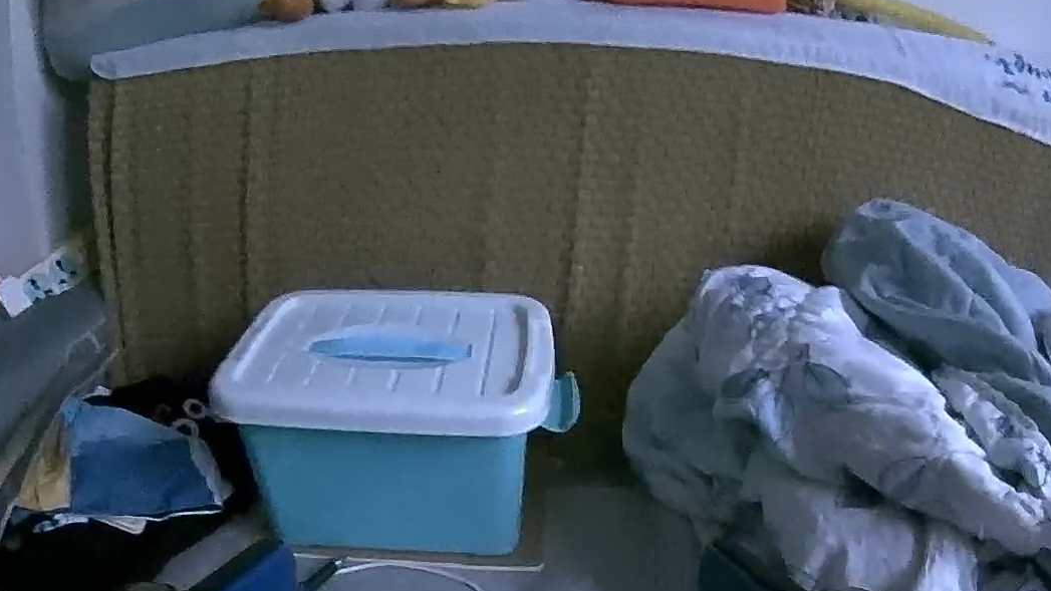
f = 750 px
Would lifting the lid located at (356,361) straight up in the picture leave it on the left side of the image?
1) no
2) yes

2) yes

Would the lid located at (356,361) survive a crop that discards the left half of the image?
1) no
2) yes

1) no

